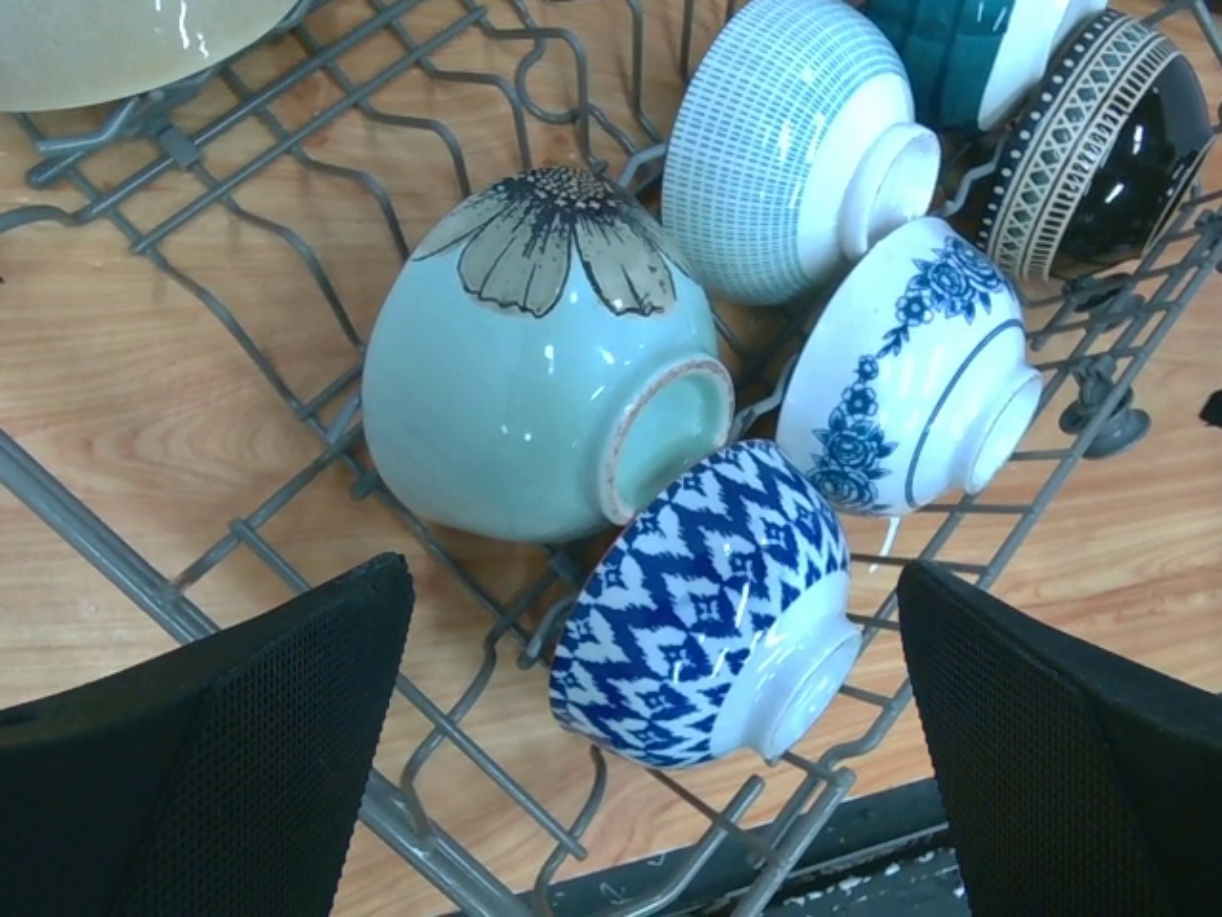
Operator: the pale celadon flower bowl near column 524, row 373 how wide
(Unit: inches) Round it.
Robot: I'd estimate 4 in.
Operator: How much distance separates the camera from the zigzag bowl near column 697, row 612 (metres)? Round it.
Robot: 0.22 m or so.
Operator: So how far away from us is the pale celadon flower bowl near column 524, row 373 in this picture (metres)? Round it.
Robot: It's 0.20 m away.
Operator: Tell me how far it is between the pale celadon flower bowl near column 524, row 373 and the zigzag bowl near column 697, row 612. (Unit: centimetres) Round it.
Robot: I get 8 cm.
